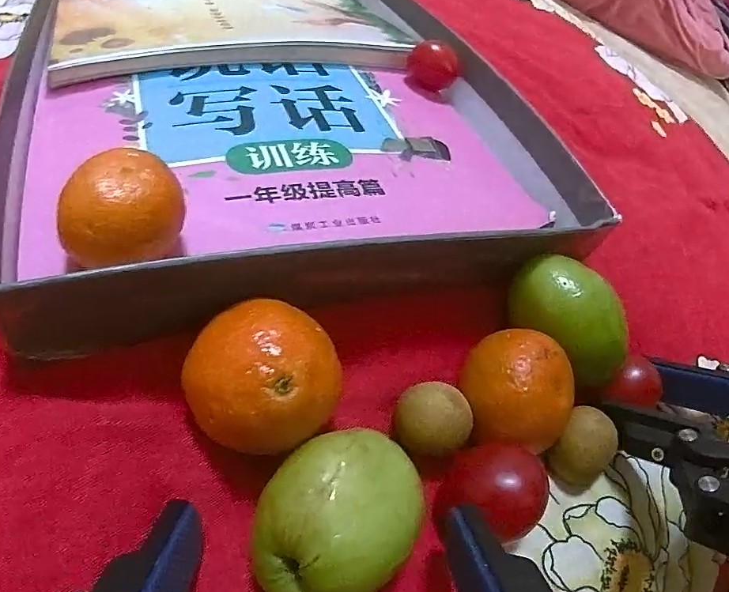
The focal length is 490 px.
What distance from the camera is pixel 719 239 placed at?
11.19 inches

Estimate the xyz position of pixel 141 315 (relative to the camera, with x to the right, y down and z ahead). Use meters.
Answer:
(-0.059, 0.004, 0.120)

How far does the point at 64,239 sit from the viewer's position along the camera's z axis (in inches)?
4.58

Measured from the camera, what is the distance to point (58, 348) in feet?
0.381

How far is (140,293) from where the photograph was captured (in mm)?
112

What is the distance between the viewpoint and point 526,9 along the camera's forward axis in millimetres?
412

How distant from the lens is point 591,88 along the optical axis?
34.3 centimetres

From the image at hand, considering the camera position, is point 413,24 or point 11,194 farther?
point 413,24

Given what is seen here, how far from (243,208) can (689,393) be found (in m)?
0.192

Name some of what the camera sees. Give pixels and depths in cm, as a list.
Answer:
- grey box (254, 275): 12.4 cm
- green apple (338, 518): 9.6 cm
- small tomato (433, 64): 24.7 cm

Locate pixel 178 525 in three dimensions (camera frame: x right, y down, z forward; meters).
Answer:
(-0.040, 0.049, 0.091)

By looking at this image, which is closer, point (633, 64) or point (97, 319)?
point (97, 319)

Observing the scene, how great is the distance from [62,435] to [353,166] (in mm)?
146

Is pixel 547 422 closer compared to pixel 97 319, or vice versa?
pixel 97 319

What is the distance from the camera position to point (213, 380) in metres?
0.109

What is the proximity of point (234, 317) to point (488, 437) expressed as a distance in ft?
0.270

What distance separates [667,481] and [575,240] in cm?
10.5

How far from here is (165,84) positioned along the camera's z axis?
200 millimetres
